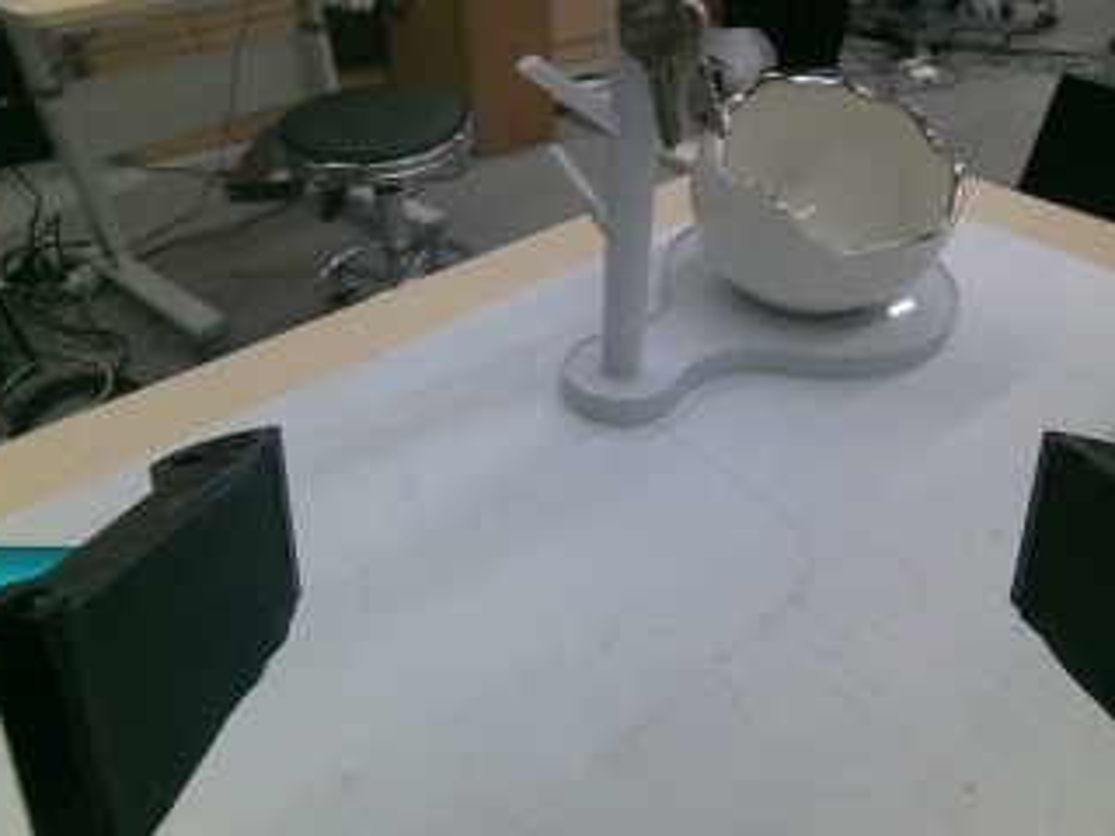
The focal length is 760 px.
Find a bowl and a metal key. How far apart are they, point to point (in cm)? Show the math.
Bowl: pixel (827, 182), depth ≈ 43.2 cm
Metal key: pixel (656, 43), depth ≈ 25.9 cm
Difference across the image ≈ 11.6 cm
Depth difference = 43.2 − 25.9 = 17.3 cm
Total distance = √(difference across the image² + depth difference²) = √(11.6² + 17.3²) = 20.8 cm
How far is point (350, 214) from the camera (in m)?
1.91
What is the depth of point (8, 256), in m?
1.61
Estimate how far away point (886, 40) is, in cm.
317.0
